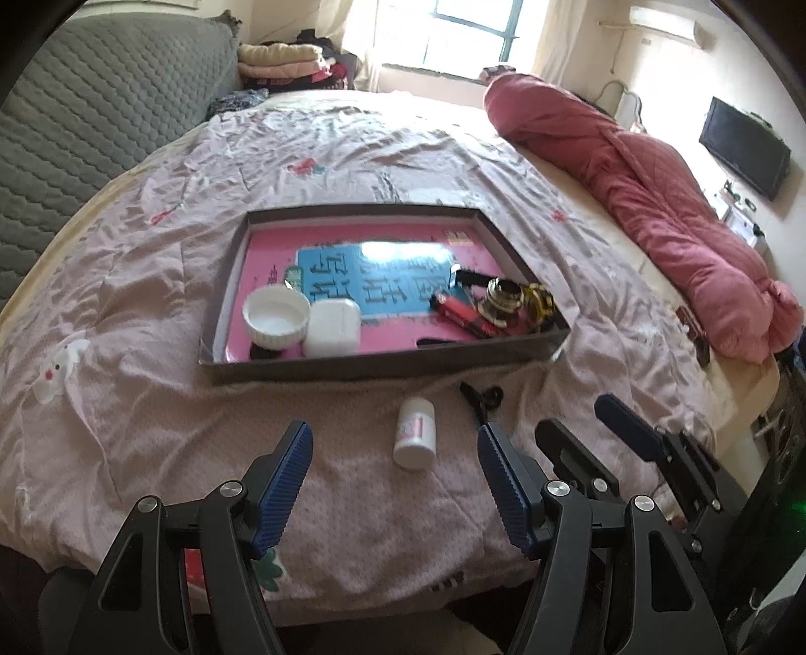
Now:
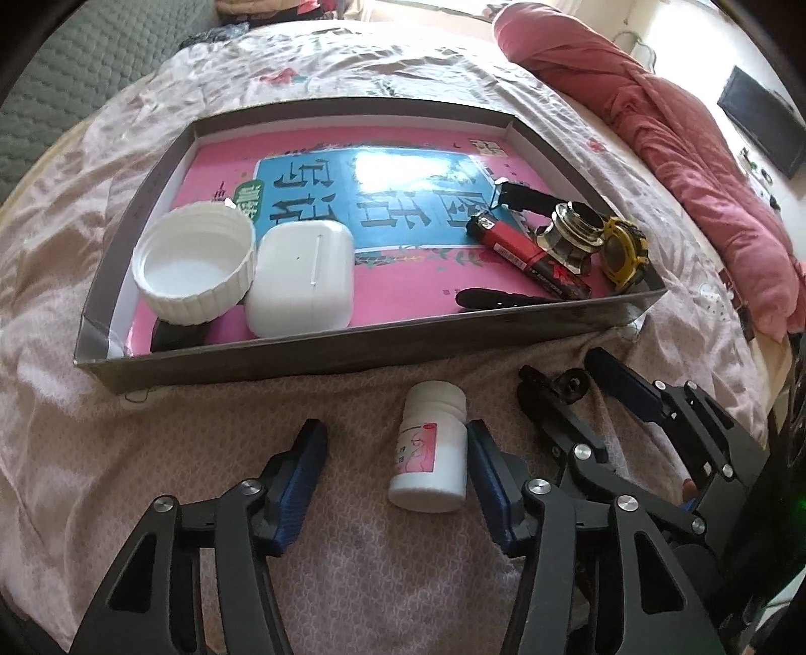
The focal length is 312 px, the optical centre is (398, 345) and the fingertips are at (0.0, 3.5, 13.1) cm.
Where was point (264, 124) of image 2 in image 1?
[298, 220]
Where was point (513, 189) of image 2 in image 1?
[463, 274]
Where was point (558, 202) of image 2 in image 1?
[491, 280]
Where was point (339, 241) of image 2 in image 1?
[353, 313]
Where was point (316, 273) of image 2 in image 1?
[341, 330]
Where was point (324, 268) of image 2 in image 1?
[345, 328]
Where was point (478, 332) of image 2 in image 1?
[432, 359]
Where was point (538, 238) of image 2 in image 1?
[478, 305]
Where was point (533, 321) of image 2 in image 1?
[468, 354]
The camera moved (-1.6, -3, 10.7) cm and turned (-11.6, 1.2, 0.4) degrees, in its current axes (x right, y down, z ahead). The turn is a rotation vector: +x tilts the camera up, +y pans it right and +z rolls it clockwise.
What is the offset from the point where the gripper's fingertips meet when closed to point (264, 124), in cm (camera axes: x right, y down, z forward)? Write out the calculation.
In image 1: (298, 220)
Lens distortion: too large to triangulate
Depth by eye ≈ 19.6 cm
Right of the camera ≈ -11.3 cm
Down from the camera ≈ -18.6 cm
From the fingertips = (right, down, depth) − fingertips = (-11.3, -18.6, 19.6) − (0.0, 3.5, 13.1) = (-11.3, -22.1, 6.5) cm
Between the fingers? no
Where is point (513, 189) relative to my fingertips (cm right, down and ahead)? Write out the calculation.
In image 1: (463, 274)
Lens distortion: too large to triangulate
Depth by eye ≈ 17.3 cm
Right of the camera ≈ 7.4 cm
Down from the camera ≈ -10.1 cm
From the fingertips = (right, down, depth) − fingertips = (7.4, -10.1, 17.3) − (0.0, 3.5, 13.1) = (7.4, -13.6, 4.2) cm
Between the fingers? no
